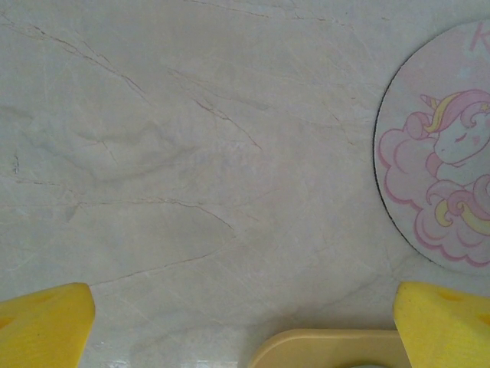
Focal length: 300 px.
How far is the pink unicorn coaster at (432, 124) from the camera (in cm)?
21.0
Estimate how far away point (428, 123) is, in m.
0.207
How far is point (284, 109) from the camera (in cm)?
19.5
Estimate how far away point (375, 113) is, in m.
0.202
